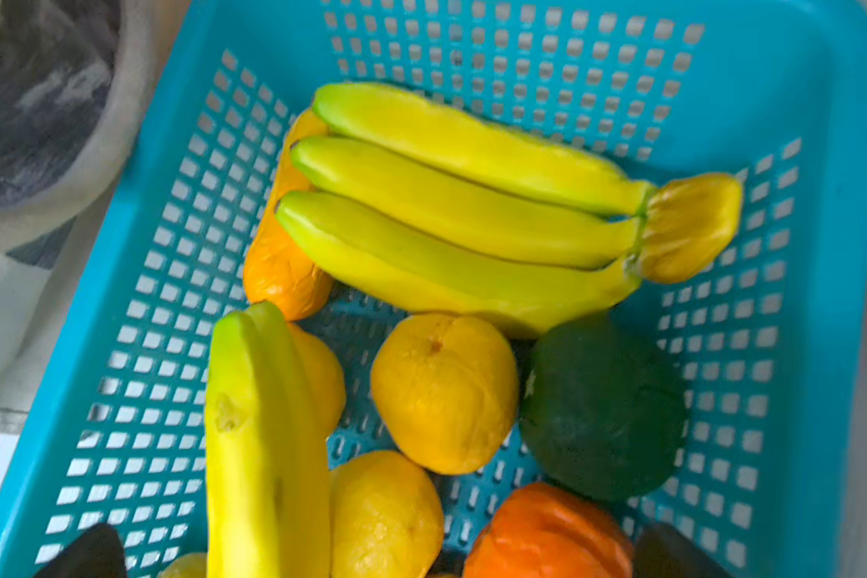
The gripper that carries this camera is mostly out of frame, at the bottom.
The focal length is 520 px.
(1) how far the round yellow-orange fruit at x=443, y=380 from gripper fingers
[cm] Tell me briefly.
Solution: approx 12.6 centimetres
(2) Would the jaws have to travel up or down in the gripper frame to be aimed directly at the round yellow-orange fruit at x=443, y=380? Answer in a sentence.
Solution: To aim directly at the round yellow-orange fruit at x=443, y=380, the end effector must shift, in its own frame, down.
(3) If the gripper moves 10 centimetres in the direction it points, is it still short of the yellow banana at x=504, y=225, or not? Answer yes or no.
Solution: yes
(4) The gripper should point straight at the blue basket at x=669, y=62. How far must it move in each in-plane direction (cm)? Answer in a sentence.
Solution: I'd say 11.9 centimetres to the right and 5.8 centimetres up.
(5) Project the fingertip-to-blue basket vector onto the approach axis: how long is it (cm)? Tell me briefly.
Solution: 15.9 centimetres from the fingertips.
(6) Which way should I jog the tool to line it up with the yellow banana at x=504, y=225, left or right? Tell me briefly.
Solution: right
